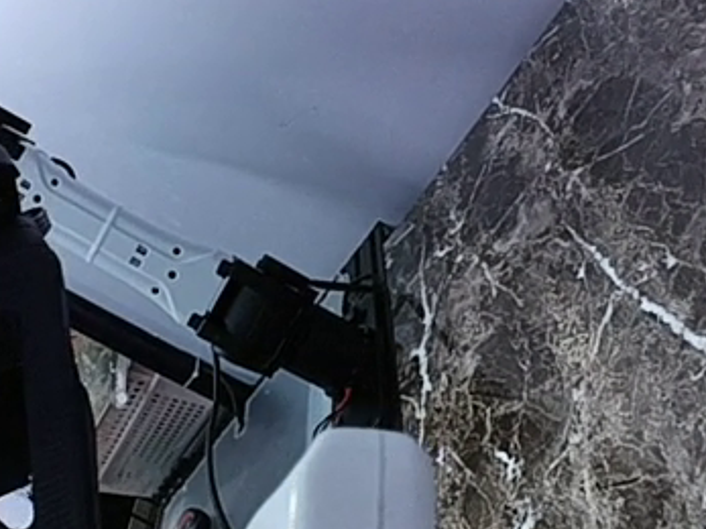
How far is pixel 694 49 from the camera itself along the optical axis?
0.385 m

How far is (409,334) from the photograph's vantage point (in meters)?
0.559

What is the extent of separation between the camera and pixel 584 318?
36.8 centimetres

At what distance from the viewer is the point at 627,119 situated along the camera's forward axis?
423 millimetres

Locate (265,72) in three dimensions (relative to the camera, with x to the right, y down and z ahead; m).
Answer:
(-0.086, -0.193, 0.677)

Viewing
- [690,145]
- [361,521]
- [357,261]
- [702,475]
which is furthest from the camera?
[357,261]

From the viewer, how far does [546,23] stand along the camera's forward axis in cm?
64.5

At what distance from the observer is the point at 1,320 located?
0.467 feet

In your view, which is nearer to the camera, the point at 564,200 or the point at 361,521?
the point at 361,521

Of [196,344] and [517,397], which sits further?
[196,344]

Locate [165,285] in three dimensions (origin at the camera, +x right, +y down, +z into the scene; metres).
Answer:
(-0.141, 0.016, 0.514)

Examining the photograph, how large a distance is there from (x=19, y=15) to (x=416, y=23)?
0.408 meters

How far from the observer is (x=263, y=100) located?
2.268 ft

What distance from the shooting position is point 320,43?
26.10 inches

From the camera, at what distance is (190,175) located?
0.732 m

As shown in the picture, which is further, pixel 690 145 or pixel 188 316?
pixel 188 316

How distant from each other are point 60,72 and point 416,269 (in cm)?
42.0

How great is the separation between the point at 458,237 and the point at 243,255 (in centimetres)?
30.0

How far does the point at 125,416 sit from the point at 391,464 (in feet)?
3.031

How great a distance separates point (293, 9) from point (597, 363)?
462mm

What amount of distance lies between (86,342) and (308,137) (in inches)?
16.90

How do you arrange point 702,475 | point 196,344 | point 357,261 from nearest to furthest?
point 702,475, point 357,261, point 196,344

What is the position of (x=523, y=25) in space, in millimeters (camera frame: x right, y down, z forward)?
(170, -235, 648)
